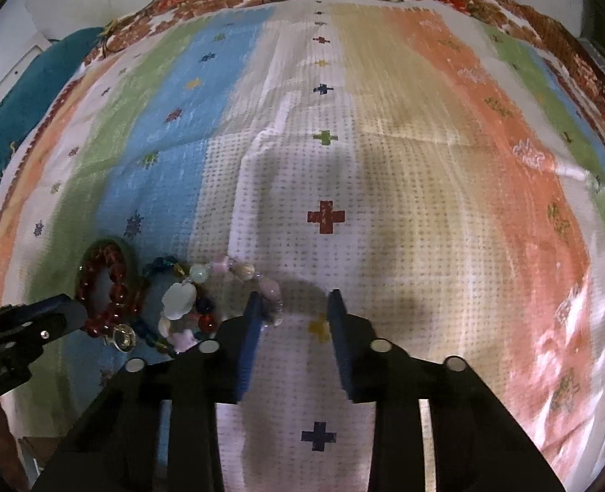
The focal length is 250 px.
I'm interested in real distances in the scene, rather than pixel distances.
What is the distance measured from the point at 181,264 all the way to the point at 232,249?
3.5cm

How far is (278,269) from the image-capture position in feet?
0.428

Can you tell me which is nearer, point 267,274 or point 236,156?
point 267,274

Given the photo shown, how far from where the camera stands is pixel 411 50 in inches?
8.12

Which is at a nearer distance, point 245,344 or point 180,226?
point 245,344

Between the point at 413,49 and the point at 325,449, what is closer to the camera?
the point at 325,449

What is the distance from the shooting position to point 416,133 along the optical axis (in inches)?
6.00

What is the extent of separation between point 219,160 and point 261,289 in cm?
9.6

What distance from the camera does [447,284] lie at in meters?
0.118

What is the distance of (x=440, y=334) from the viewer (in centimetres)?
11.1

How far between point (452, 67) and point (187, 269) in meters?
0.334

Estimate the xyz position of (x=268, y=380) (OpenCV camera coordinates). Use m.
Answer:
(-0.016, 0.066, 0.111)

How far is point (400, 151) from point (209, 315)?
0.498 ft

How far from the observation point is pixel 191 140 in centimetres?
17.5

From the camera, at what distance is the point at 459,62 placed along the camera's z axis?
20.7 cm

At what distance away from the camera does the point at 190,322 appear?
12.6cm

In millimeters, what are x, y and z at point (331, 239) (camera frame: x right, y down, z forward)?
(15, -4, 132)

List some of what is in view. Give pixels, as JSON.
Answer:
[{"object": "pink flower bracelet", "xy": [267, 290]}, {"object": "small ring", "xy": [125, 338]}, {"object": "teal cushion", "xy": [34, 107]}, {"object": "brown bracelet", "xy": [107, 283]}]
